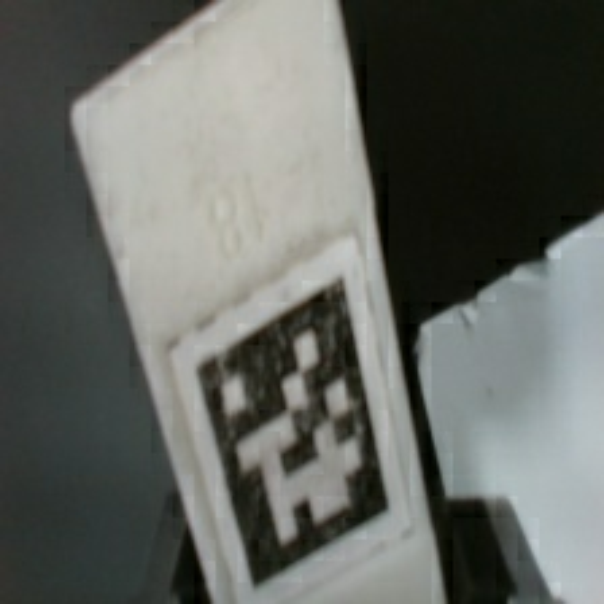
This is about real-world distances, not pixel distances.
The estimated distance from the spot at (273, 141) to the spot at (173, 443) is 1.2 inches.
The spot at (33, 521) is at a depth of 4.8 inches.
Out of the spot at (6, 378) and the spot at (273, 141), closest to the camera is the spot at (273, 141).
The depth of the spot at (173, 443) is 2.6 inches.
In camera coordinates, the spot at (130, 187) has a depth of 2.4 inches.
